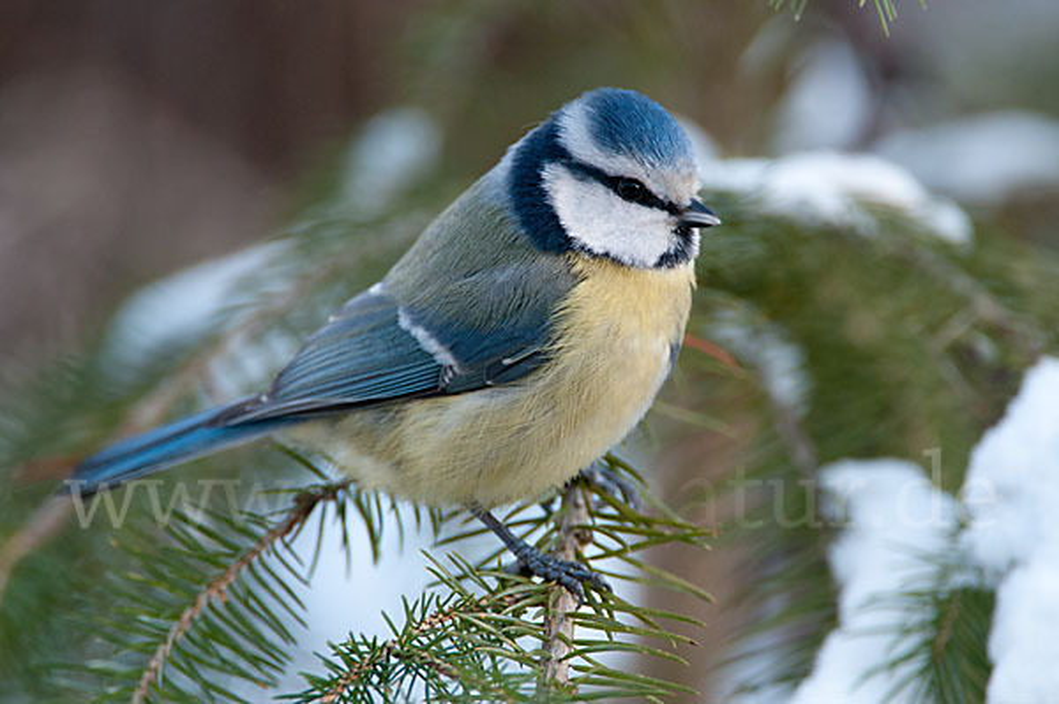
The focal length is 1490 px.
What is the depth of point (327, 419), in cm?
24.5
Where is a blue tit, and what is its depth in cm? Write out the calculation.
Pixel: (495, 332)
Edge pixels: (82, 491), (696, 189)
Apparent span = √((696 - 82)² + (491 - 189)²) = 684 px
Physical span ≈ 10.8 cm
Distance from the camera = focal length × physical span / apparent span = 1490 × 10.8 / 684 = 23.5 cm
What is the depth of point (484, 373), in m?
0.23
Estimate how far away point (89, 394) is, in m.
0.26
